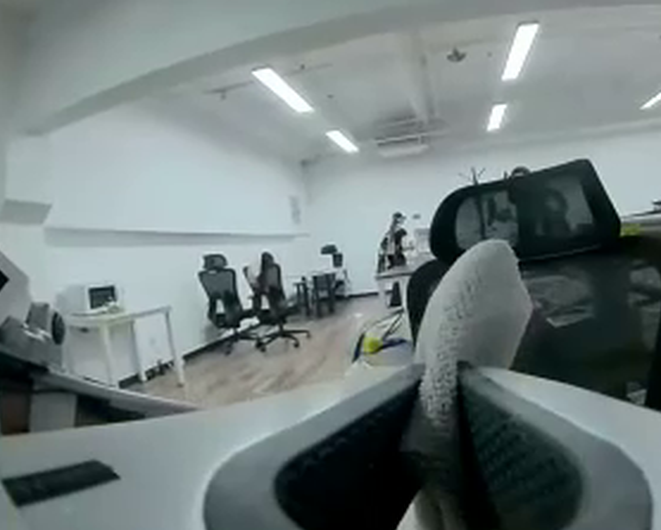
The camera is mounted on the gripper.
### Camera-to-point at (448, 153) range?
4.71 metres.

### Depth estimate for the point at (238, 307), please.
4.57 metres.

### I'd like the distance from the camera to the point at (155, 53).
1.81 metres.

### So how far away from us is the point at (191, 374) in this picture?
3.75 metres.

